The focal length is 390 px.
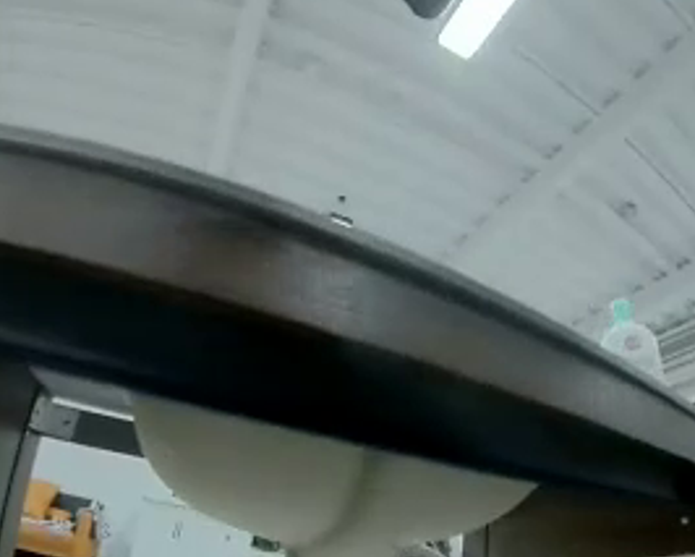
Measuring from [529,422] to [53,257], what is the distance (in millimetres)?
237

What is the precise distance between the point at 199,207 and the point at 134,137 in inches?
120.15

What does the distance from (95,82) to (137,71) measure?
1.052 ft

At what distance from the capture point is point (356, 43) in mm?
2160

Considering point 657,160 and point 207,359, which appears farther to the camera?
point 657,160

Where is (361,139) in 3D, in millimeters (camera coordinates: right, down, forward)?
(94, -894, 2639)

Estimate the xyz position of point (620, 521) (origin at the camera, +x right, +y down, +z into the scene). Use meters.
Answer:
(0.361, 0.283, 0.389)

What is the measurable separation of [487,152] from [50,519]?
4088mm

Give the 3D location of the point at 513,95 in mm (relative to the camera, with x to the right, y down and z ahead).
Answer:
(934, -1085, 2264)

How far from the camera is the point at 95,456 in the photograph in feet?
10.04

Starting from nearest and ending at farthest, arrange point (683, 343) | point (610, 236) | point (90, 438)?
point (90, 438), point (610, 236), point (683, 343)

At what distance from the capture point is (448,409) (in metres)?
0.18

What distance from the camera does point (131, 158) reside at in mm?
170

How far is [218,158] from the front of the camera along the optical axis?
9.240 ft

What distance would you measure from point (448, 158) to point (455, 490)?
2647mm

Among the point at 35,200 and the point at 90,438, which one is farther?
the point at 90,438

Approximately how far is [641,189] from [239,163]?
9.041ft

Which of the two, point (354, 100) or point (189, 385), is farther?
point (354, 100)

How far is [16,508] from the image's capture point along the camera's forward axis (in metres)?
0.35

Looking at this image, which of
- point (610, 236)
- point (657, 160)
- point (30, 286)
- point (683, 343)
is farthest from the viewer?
point (683, 343)

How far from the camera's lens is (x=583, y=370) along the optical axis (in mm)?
233

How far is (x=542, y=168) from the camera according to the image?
2.60m

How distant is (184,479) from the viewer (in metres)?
0.29
